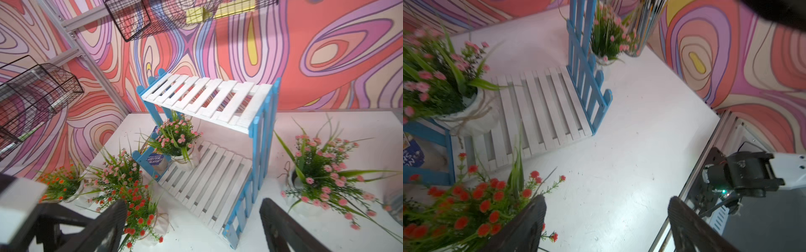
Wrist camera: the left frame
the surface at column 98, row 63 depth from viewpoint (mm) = 725
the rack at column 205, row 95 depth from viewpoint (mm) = 281
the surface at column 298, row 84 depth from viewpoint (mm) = 503
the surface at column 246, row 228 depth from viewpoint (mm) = 350
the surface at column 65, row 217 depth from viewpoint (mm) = 181
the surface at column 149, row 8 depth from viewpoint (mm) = 486
